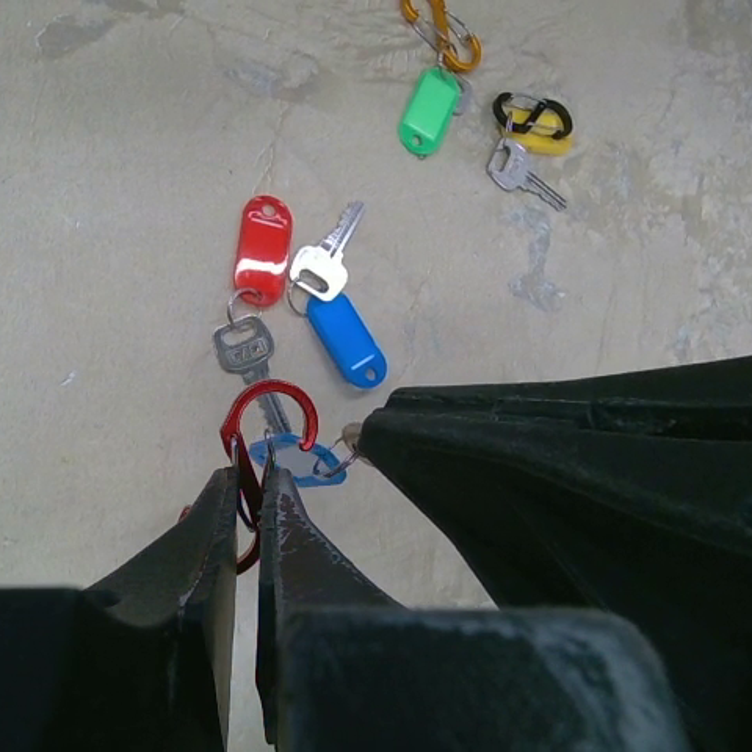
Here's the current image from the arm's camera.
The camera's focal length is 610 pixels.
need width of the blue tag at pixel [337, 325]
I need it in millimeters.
approximately 21 millimeters
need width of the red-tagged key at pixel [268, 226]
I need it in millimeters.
approximately 21 millimeters
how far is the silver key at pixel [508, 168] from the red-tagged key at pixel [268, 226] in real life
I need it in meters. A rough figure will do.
approximately 0.14 meters
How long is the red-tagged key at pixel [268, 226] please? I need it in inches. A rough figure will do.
approximately 2 inches
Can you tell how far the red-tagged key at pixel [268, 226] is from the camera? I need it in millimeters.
approximately 258 millimeters
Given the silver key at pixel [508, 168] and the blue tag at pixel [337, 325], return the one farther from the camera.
the silver key
